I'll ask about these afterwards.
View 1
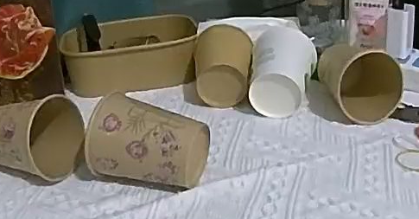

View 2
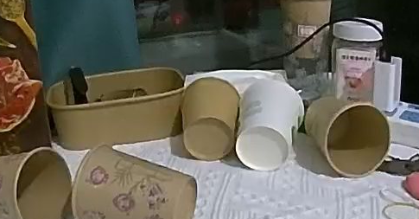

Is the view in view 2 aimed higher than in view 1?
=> Yes.
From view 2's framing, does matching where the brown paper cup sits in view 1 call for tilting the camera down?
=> Yes.
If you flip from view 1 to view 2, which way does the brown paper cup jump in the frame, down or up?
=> Down.
